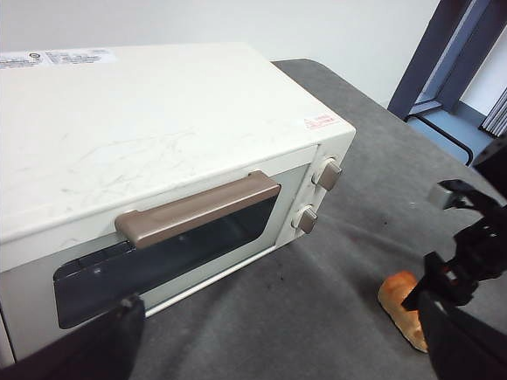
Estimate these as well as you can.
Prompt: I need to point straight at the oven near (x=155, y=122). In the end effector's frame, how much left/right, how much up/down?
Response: 4.3 in left, 0.9 in up

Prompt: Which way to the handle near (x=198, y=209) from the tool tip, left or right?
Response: left

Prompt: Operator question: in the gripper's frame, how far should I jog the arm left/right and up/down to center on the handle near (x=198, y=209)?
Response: 2.5 in left, 1.2 in down

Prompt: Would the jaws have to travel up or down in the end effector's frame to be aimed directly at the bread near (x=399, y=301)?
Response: down

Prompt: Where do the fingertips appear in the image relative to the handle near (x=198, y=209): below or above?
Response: below

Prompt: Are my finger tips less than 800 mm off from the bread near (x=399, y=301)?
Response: yes

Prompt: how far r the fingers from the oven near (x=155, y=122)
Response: approx. 10.2 in

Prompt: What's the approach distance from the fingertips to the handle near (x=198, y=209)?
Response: approx. 6.7 in

